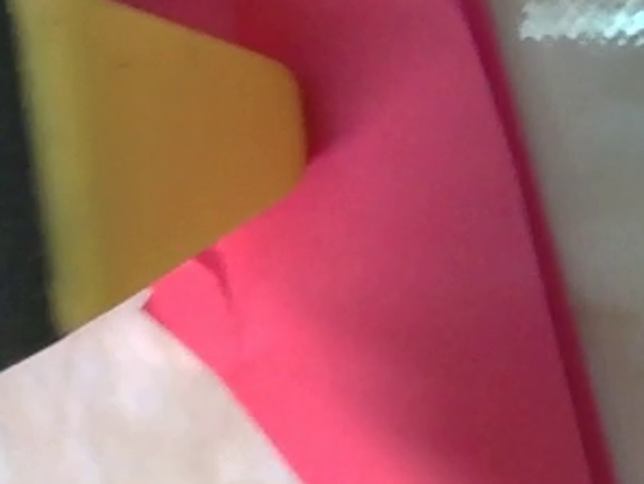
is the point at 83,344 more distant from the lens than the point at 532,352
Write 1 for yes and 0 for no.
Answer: 1
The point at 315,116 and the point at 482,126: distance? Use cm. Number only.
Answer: 2
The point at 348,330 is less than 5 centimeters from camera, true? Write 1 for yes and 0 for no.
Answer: 0
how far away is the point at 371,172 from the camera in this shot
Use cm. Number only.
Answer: 11
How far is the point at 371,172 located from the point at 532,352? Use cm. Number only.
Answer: 3
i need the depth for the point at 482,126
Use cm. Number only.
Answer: 10
